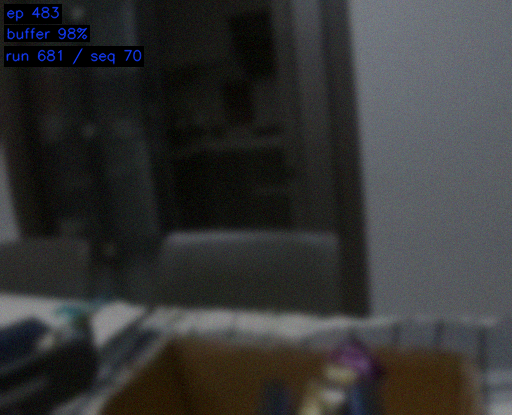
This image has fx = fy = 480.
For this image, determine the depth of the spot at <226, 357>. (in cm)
35.1
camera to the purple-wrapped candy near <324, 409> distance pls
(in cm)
11.2
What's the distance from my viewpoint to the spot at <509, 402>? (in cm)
42.7
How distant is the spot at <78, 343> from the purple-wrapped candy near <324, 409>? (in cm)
7.9
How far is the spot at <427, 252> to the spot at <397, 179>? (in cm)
24.3
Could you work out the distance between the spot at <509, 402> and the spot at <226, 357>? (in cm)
31.5
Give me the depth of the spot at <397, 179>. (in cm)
136.6
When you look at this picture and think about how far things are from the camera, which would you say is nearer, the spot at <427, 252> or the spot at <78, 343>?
spot at <78, 343>
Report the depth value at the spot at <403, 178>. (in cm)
136.0
